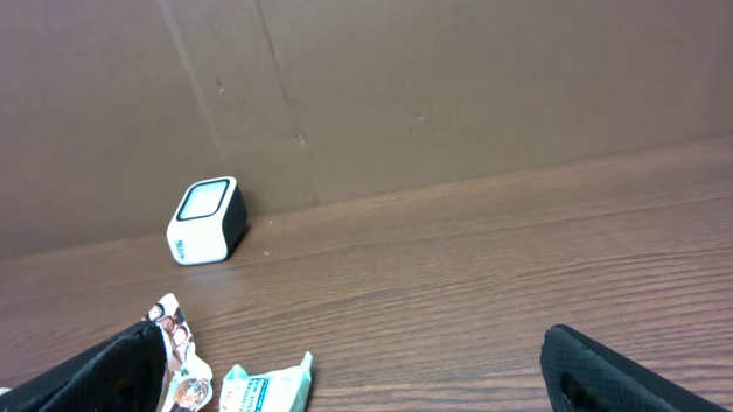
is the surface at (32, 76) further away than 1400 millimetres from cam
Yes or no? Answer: no
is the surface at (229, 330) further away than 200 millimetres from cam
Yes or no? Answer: yes
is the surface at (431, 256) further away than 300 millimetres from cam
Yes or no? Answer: yes
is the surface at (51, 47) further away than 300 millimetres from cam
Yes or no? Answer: yes
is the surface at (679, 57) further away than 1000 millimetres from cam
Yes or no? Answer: no
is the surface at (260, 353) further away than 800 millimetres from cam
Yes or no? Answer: no
